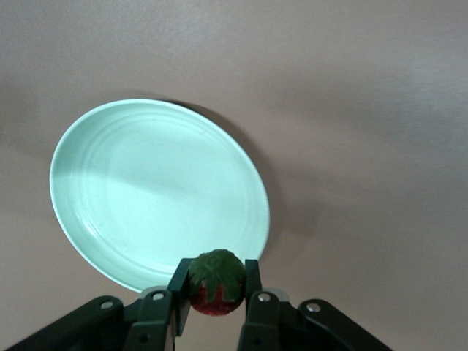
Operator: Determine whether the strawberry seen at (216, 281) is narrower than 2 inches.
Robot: yep
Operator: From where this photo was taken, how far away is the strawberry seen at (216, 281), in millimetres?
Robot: That's 129 millimetres.
